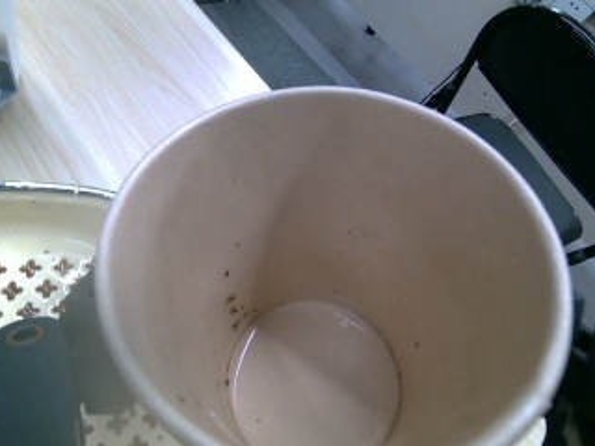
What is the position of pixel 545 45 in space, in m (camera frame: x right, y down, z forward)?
(0.403, -0.290, 0.688)

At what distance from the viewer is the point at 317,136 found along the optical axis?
0.098m

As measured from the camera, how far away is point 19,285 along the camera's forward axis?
6.09 inches

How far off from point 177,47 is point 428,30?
121.0 centimetres

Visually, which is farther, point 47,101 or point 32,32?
point 32,32

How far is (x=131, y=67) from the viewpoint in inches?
14.66

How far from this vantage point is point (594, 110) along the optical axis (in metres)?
0.662

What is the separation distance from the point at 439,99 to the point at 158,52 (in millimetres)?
710

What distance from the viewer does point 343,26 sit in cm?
187.8

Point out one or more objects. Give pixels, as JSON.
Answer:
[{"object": "cup", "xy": [337, 270]}]

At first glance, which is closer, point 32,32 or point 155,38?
point 32,32

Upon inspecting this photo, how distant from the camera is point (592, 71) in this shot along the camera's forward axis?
64.2 cm

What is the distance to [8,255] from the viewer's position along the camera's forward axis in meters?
0.157

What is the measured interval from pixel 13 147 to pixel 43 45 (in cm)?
11.9

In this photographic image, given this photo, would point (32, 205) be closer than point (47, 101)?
Yes

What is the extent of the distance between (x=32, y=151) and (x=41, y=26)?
14.5cm

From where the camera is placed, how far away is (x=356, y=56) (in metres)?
1.799

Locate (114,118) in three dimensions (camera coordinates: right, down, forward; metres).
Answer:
(-0.159, -0.091, 0.337)
